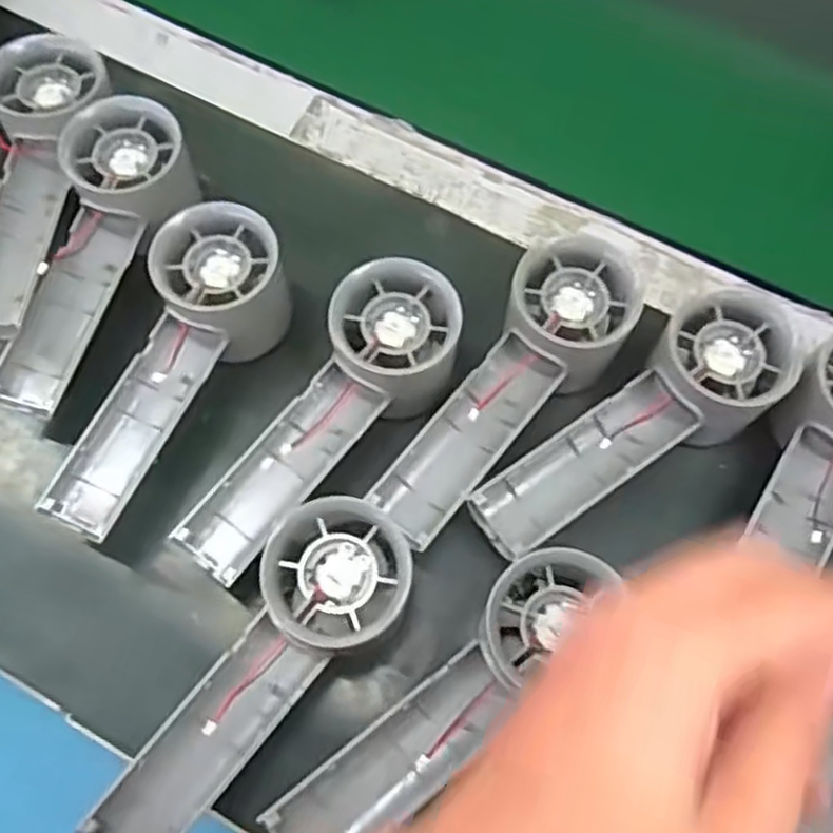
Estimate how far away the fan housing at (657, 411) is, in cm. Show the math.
Endpoints: (494, 548), (784, 312)
Actual span ≈ 17.1 cm
Span in pixels = √((784 - 494)² + (548 - 312)²) = 374 px
Focal length ≈ 780 px
Distance from the camera = focal length × actual span / span in pixels = 780 × 17.1 / 374 = 35.7 cm
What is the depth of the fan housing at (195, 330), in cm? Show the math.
Endpoints: (248, 207), (100, 542)
Actual span ≈ 17.2 cm
Span in pixels = √((248 - 100)² + (542 - 207)²) = 366 px
Distance from the camera = focal length × actual span / span in pixels = 780 × 17.2 / 366 = 36.7 cm
